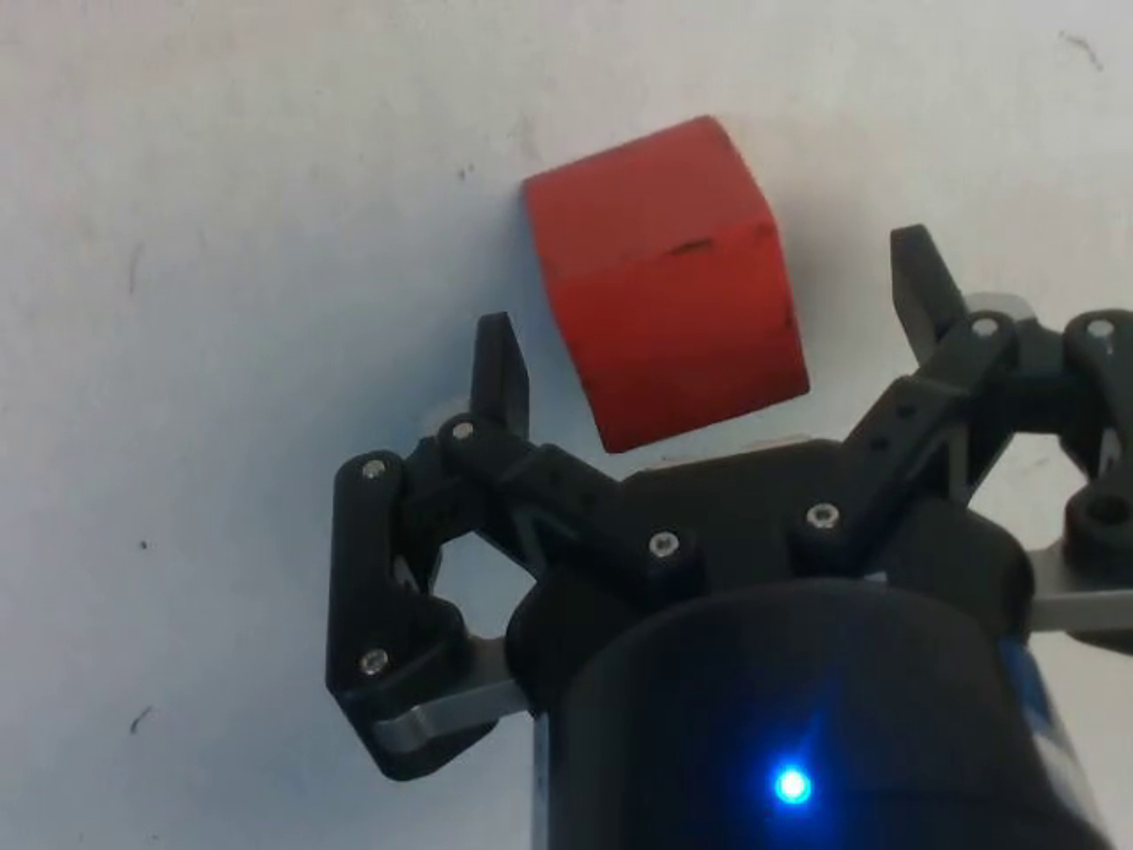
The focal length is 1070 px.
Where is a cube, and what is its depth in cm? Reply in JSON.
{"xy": [664, 282], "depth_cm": 21.7}
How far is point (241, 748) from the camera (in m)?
0.375
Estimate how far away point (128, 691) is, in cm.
35.0
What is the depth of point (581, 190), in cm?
24.1
